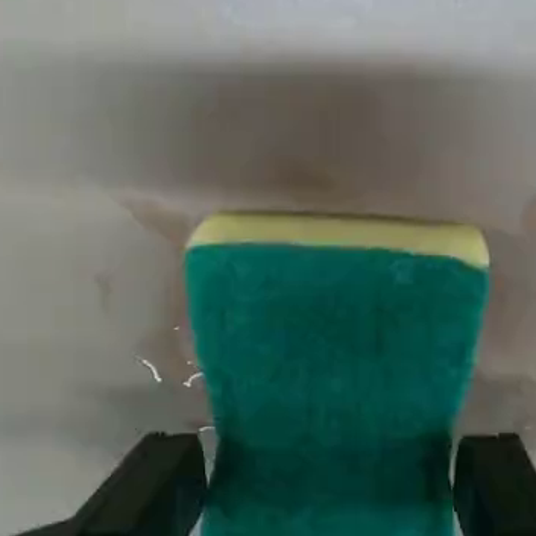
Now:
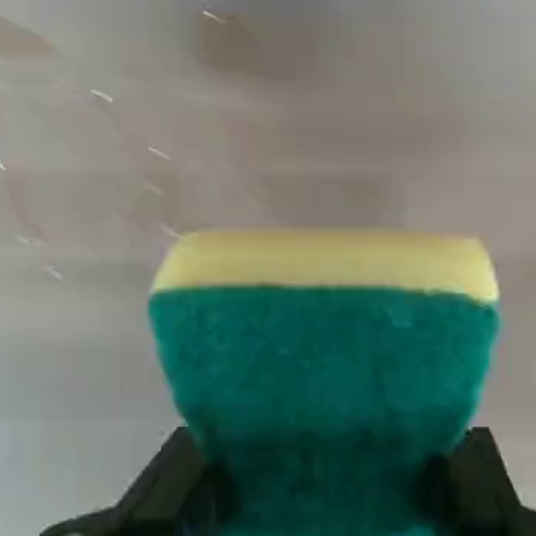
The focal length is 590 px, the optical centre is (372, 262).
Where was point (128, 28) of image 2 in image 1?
[478, 206]
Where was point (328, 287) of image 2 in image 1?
moved
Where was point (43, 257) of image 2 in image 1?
hidden
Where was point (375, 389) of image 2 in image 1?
moved
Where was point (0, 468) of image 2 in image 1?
out of view
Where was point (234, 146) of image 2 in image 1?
out of view
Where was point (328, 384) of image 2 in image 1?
moved
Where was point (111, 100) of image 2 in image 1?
hidden
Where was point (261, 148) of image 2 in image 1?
out of view
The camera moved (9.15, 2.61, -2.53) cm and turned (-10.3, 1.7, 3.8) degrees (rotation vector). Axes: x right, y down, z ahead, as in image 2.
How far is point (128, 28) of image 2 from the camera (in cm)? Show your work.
Match in image 1: (478, 206)
Lens distortion: small
Without the rotation = (478, 206) rotated by (10.3, -1.7, -3.8) degrees = (456, 90)
Disparity in x = 456 - 128 = 328 px
Pixels from centre = 456 - 372 = 84 px
Depth = (focal length * move right - pixels from centre * move ahead) / disparity = (590 * 9.15 - 84 * (-2.53)) / 328 = (5398.5 - (-212.52)) / 328 = 5611.02 / 328 = 17.1 cm
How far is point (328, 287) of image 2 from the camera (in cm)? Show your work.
Match in image 1: it moved, so can't triangulate
Depth by eye: about 10.3 cm
